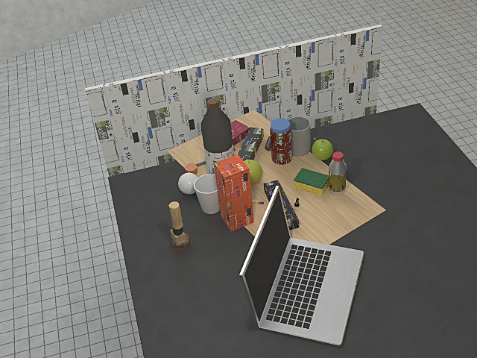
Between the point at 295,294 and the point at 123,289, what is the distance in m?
1.26

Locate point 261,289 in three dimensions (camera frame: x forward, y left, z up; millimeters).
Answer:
(1640, -57, -277)

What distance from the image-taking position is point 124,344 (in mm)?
2568

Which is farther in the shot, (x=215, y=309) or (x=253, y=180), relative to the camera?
(x=253, y=180)

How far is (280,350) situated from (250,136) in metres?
0.81

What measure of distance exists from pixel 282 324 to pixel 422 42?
2.90 metres

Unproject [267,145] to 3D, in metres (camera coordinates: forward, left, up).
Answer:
(2.159, -0.094, 0.112)

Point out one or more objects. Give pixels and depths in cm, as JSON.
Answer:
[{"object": "jar", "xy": [281, 141], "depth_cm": 204.1}, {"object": "laptop", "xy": [299, 281], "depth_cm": 173.2}]

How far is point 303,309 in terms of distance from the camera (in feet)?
5.46

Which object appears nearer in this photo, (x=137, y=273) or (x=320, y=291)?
(x=320, y=291)

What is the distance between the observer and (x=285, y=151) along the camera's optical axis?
6.799ft

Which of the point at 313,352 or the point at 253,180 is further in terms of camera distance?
the point at 253,180

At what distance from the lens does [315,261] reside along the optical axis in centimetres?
178.0

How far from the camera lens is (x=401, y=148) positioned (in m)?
2.13

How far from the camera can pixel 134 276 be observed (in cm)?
180.9

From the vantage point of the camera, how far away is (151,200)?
6.680ft

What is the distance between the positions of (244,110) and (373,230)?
87.9 centimetres

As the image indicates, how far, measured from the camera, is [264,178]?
2069 mm
